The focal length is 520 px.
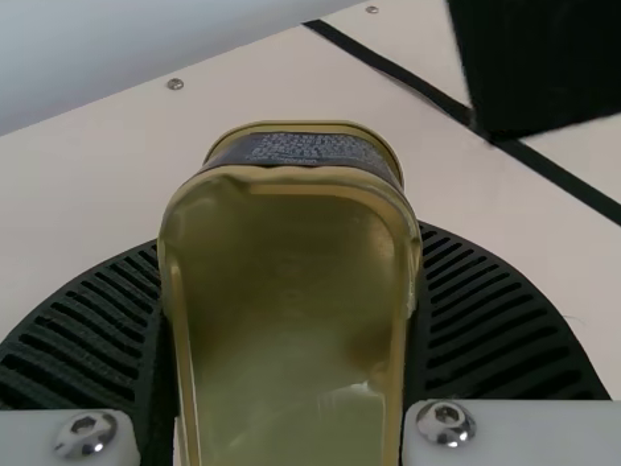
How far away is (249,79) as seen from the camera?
47.4cm

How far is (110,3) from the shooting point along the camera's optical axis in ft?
1.427

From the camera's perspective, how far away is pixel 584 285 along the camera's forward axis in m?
0.354

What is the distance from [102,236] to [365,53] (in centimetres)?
32.2

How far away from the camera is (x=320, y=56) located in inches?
20.11

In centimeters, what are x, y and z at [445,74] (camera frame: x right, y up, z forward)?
(13.7, 16.0, 51.2)

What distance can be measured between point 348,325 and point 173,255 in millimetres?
37

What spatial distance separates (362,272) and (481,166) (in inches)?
14.09

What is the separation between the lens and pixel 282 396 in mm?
109

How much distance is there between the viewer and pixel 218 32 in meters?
0.536

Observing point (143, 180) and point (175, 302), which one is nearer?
point (175, 302)

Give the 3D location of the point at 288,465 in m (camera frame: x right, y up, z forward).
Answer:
(-0.005, -0.051, 0.114)

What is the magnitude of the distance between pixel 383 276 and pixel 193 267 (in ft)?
0.120

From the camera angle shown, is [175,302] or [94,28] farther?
[94,28]

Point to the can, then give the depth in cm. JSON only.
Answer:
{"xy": [290, 355], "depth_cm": 10.6}

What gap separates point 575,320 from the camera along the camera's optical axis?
13.19 inches

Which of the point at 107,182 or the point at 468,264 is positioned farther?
the point at 107,182

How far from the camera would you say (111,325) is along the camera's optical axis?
0.098m
